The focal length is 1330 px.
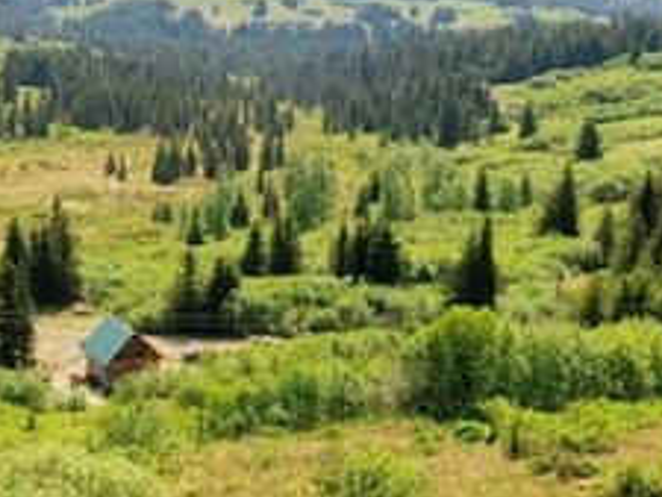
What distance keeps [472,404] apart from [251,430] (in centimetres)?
865

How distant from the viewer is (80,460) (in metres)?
29.9

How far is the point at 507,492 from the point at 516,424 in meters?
5.96

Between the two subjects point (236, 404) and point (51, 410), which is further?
point (51, 410)

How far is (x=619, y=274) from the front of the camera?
3281 inches

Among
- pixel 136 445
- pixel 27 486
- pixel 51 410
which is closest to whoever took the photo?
pixel 27 486

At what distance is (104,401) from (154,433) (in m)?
18.2

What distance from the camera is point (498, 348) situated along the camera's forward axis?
51944 mm

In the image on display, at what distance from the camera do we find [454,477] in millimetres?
42327

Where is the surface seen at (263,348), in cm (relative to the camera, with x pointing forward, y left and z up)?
(7231, 370, -547)

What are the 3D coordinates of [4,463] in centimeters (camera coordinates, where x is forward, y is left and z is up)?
(2972, 750, -496)

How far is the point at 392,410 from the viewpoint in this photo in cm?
5232

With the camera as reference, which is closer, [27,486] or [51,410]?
[27,486]

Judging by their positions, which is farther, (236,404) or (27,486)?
(236,404)

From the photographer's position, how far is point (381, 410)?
2058 inches

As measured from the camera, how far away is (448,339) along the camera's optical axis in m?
51.6

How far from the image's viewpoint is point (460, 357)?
170ft

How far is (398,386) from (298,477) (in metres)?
11.3

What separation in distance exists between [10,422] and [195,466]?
48.7ft

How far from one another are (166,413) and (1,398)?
13525 millimetres

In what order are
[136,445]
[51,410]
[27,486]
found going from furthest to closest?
[51,410] > [136,445] > [27,486]

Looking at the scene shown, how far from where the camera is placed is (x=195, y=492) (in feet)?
132

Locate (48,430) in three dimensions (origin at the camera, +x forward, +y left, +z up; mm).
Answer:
(51855, 11253, -7300)
